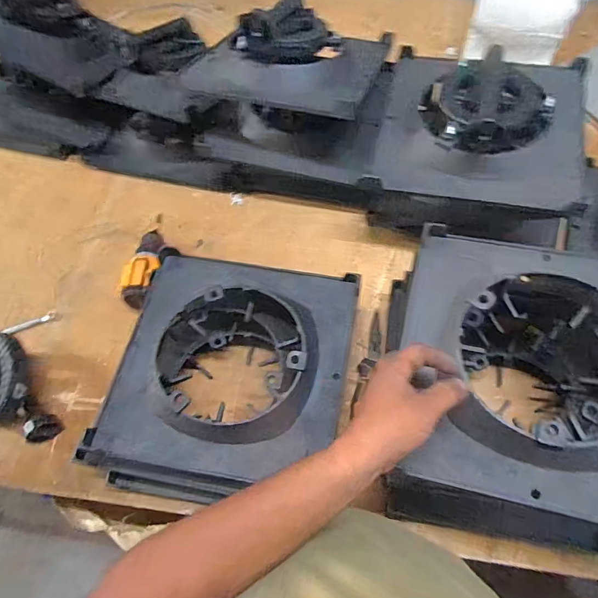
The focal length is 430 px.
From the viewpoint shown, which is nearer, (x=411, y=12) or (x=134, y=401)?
(x=134, y=401)

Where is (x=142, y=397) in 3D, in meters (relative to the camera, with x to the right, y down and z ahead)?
(-0.197, 0.125, 0.543)

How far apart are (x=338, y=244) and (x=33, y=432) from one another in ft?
1.79

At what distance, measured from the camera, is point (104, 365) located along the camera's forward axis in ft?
2.28

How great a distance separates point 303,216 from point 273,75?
22.5 centimetres

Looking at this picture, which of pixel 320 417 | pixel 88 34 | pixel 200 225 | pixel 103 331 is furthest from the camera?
pixel 88 34

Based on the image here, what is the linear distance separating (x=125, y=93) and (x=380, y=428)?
33.08 inches

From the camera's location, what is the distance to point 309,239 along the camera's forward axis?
30.23 inches

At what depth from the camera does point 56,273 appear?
2.545ft

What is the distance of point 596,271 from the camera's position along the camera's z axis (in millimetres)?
473

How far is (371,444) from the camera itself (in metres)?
0.33

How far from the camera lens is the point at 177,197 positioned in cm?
82.9

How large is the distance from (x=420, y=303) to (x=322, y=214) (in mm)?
323

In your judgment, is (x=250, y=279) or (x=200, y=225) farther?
(x=200, y=225)

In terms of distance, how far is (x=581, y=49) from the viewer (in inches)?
38.86

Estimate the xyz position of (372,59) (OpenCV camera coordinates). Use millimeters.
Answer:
(123, -391, 731)

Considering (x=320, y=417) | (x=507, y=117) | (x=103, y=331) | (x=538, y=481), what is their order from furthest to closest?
(x=103, y=331)
(x=507, y=117)
(x=320, y=417)
(x=538, y=481)

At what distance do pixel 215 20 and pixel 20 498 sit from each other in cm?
148.7

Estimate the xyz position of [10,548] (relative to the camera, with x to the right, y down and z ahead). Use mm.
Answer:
(-908, 791, 1342)

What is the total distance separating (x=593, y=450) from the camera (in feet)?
1.20

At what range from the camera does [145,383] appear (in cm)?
54.9

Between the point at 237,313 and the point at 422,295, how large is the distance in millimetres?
262

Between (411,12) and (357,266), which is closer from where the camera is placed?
(357,266)
